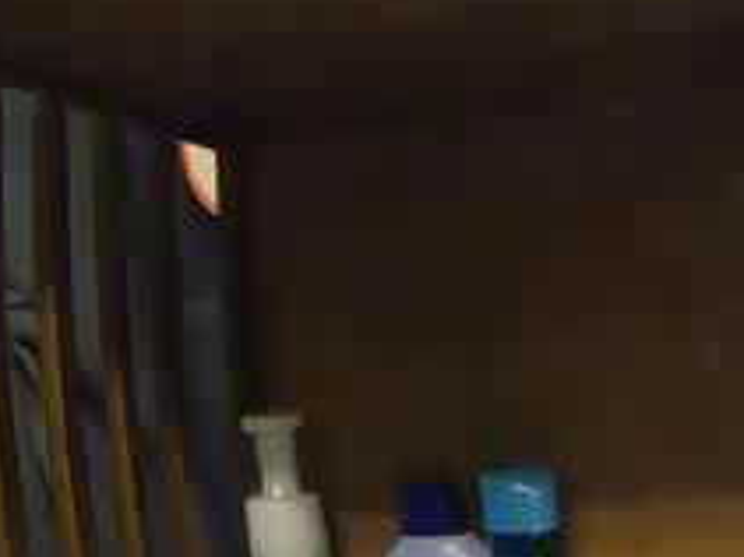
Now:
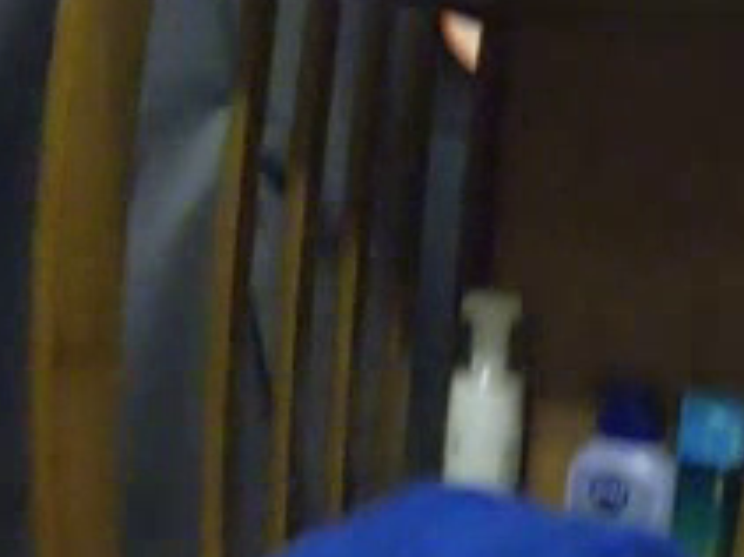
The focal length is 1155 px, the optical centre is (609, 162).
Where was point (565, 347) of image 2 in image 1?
[353, 457]
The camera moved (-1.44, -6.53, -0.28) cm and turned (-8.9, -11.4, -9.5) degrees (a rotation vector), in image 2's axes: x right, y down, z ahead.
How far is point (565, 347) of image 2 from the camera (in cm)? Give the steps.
Match in image 1: (353, 457)
Lens distortion: too large to triangulate
Depth ≈ 79.2 cm
